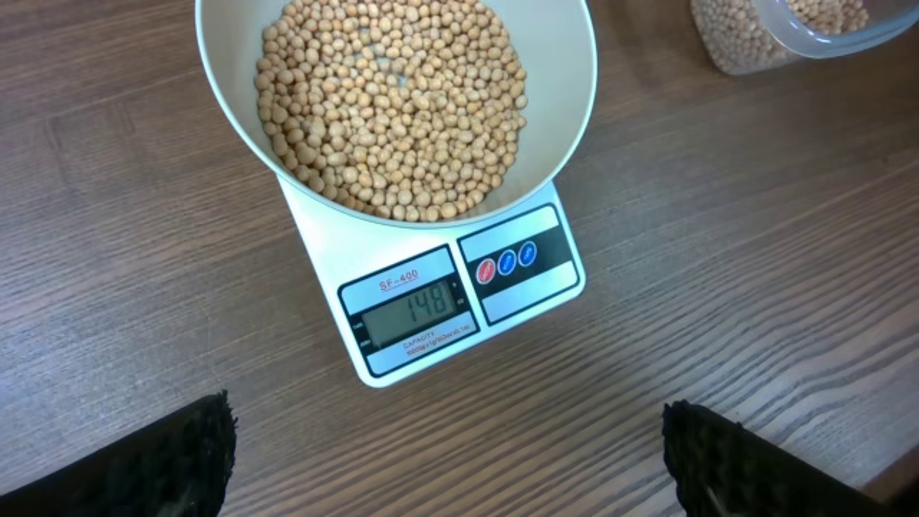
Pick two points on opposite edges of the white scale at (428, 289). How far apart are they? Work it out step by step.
Actual span ≈ 15.0 cm
Edges: (321, 287), (556, 192)
Apparent span = √((556 - 321)² + (287 - 192)²) = 253 px
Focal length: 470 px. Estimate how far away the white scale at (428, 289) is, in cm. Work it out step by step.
Depth = focal length · actual span / apparent span = 470 · 15.0 / 253 = 27.9 cm
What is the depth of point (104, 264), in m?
0.244
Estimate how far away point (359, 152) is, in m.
0.224
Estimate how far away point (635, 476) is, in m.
0.305
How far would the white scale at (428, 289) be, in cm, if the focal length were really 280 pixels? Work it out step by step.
Depth = focal length · actual span / apparent span = 280 · 15.0 / 253 = 16.6 cm
